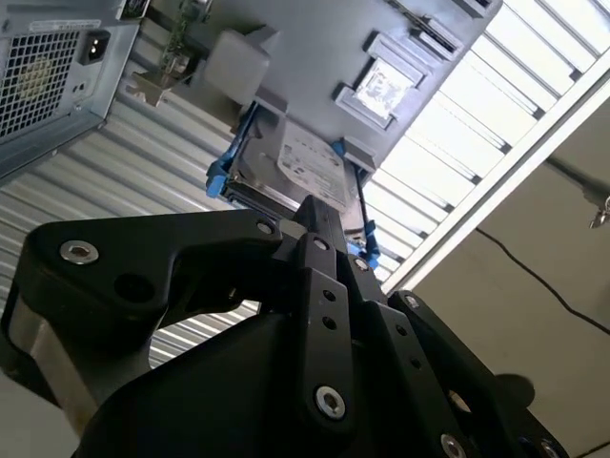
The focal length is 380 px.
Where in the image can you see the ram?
[173,43]

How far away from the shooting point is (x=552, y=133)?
35.4 cm

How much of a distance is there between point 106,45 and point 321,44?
0.172 m

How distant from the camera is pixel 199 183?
15.18 inches

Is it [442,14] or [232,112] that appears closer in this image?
[442,14]

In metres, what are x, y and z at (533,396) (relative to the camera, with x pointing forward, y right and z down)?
(1.862, 1.143, 0.839)

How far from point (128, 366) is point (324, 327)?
0.125 ft

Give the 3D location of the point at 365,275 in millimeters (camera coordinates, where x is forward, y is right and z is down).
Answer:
(120, 19, 15)

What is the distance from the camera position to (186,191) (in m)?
0.390

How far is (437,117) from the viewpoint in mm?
348

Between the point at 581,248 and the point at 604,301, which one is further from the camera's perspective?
the point at 604,301

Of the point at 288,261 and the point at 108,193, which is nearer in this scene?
the point at 288,261

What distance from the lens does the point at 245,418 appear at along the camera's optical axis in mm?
61

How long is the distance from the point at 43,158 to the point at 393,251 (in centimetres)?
33.8

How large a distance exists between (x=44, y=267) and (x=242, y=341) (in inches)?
1.50

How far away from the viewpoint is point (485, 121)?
1.147 ft

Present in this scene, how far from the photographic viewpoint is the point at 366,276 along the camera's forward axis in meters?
0.120

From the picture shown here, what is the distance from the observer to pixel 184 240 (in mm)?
86
